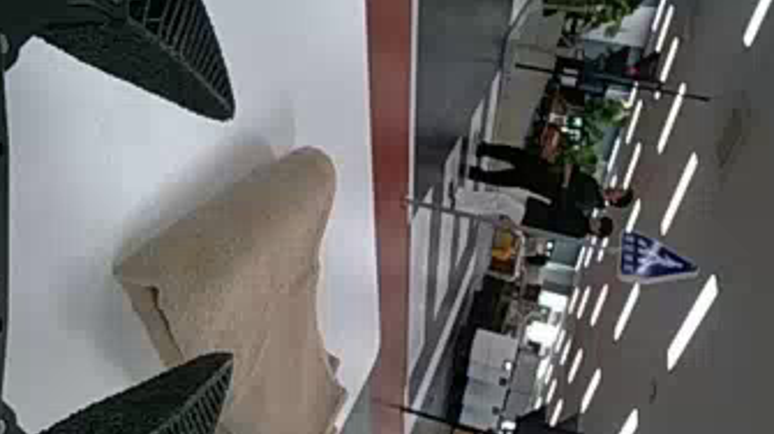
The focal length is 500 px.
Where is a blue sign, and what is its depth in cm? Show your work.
Position in the image: (650, 264)
Endpoints: (620, 257), (682, 257)
Size in pixels = 682 − 620 = 62 px
Physical size ≈ 41.1 cm
Depth = focal length × physical size / size in pixels = 500 × 41.1 / 62 = 331.5 cm
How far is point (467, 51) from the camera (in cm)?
458.2
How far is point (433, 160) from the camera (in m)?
4.324
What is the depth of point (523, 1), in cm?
710.6
